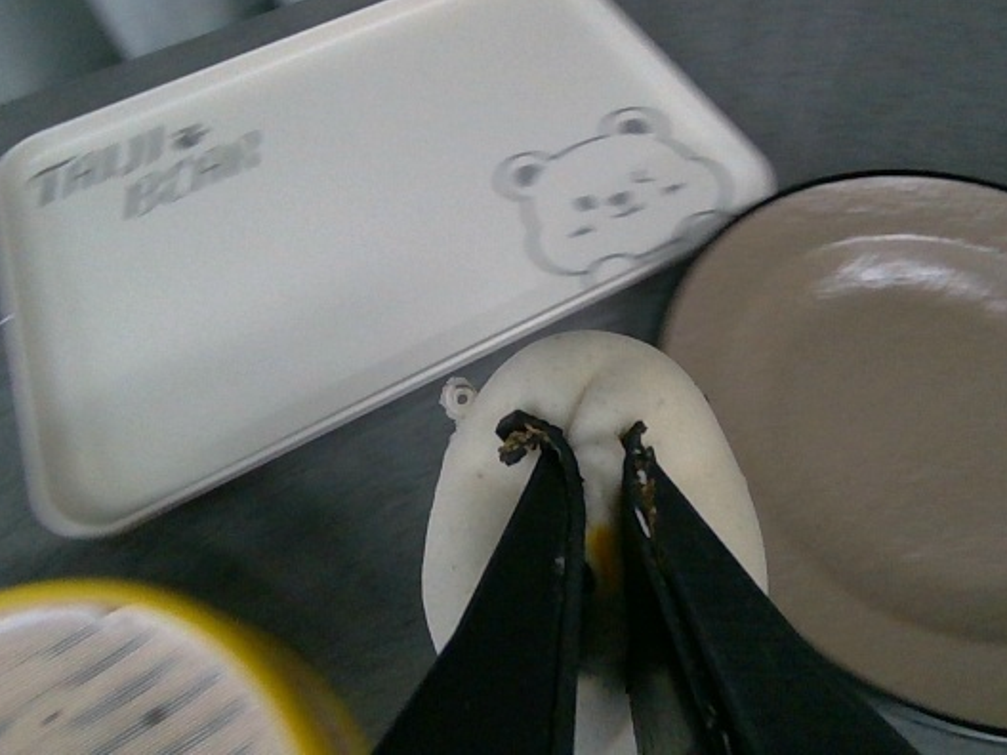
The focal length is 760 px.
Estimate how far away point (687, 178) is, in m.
0.39
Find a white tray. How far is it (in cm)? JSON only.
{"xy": [266, 244], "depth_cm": 39.0}
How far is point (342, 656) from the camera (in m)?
0.27
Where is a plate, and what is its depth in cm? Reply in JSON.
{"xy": [903, 344], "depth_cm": 31.5}
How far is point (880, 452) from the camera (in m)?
0.29
